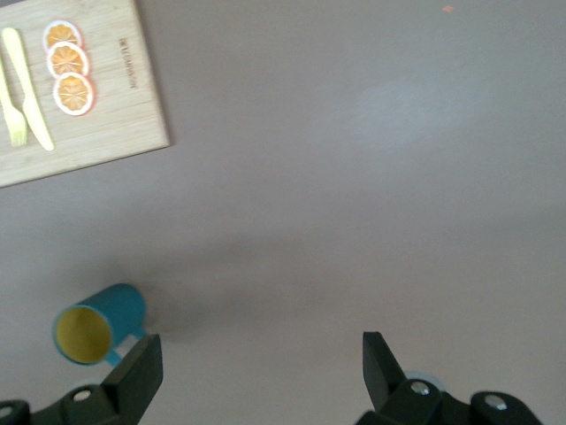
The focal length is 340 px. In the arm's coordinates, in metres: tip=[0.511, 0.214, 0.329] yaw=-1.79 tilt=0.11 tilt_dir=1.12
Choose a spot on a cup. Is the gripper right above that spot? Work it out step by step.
Cup: at (91, 328)
Going straight down, the gripper lands at: (300, 234)
Gap right in the image: about -0.304 m
Gap up in the image: about -0.132 m
Image right, in the arm's axes = (cos(yaw), sin(yaw)) = (cos(-1.79), sin(-1.79)) = (-0.217, -0.976)
Image up, in the arm's axes = (-sin(yaw), cos(yaw)) = (0.976, -0.217)
Move = gap right * image right + gap up * image up = -0.304 * (-0.217, -0.976) + (-0.132) * (0.976, -0.217) = (-0.063, 0.325) m
Target = tip + move = (0.511, 0.214) + (-0.063, 0.325) = (0.448, 0.539) m
Distance to move = sqrt((-0.063)^2 + 0.325^2) = 0.331 m
Lined up (within 0.02 m)? 0.331 >= 0.02, so no
